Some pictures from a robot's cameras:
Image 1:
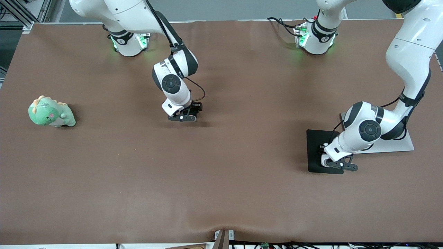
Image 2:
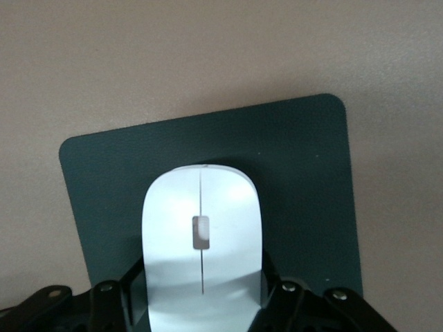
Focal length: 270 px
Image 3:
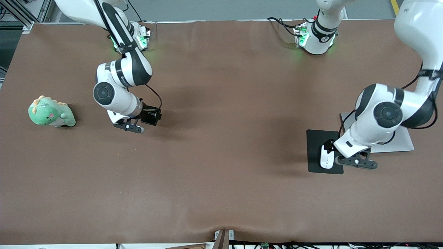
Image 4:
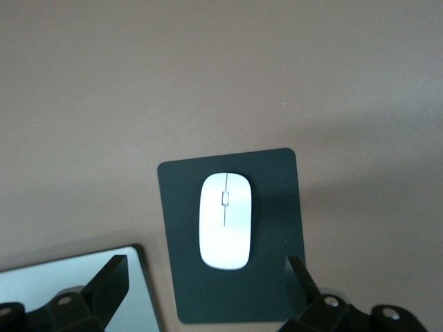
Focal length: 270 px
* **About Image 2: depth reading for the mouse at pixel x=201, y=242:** 12.2 centimetres
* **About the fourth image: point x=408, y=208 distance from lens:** 29.1 centimetres
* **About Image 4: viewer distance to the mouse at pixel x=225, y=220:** 29.5 centimetres
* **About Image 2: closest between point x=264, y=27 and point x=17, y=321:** point x=17, y=321
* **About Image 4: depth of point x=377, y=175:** 29.2 centimetres
